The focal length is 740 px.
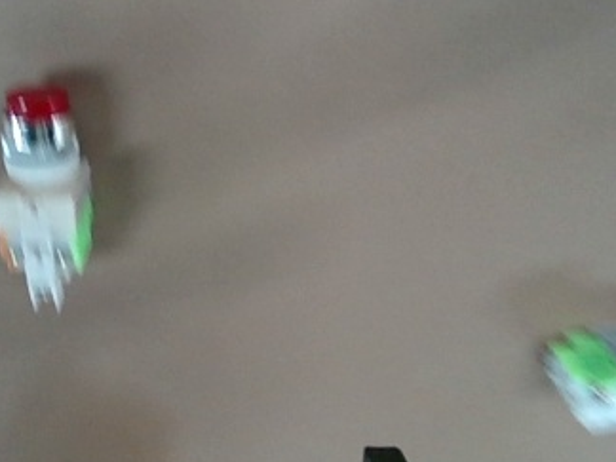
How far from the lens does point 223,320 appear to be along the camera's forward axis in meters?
0.334

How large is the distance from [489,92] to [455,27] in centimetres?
3.0

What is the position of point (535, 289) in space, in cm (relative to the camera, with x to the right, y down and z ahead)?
(9.8, 2.5, 34.2)

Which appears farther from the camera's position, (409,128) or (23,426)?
(23,426)

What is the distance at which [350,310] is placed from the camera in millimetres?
338

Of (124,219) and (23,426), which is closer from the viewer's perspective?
(124,219)

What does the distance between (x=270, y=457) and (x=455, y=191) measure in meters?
0.165

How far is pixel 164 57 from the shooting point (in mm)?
271

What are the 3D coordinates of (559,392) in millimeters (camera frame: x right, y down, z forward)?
(117, 75, 372)

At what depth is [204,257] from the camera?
12.48 inches

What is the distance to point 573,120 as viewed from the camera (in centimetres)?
30.4

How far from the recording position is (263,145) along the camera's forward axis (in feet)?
0.964

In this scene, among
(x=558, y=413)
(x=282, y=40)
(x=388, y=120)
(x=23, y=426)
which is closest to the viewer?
(x=282, y=40)

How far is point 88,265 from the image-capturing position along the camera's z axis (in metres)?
0.313

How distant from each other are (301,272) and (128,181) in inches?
3.35

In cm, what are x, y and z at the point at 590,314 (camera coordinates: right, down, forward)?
(12.4, 3.7, 35.2)

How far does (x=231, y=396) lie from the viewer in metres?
0.356

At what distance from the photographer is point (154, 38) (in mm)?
268

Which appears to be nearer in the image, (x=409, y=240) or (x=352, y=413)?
(x=409, y=240)

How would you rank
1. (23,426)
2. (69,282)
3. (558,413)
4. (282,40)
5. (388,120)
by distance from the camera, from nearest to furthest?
(282,40) < (388,120) < (69,282) < (23,426) < (558,413)

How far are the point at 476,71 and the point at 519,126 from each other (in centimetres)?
3.0

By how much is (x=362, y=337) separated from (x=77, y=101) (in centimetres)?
16.6

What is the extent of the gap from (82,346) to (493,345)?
0.618ft
